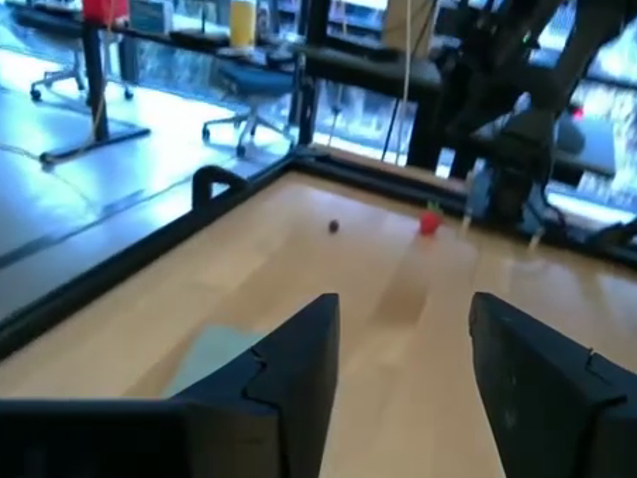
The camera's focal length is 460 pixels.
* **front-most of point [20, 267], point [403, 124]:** point [403, 124]
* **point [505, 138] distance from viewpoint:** 65.2 centimeters
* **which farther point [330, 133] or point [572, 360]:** point [330, 133]
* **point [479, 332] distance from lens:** 9.3 centimeters
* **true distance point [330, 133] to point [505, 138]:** 266.5 centimeters
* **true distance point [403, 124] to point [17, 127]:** 274.8 centimeters
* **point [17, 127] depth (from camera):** 289.5 centimeters
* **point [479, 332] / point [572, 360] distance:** 2.6 centimeters
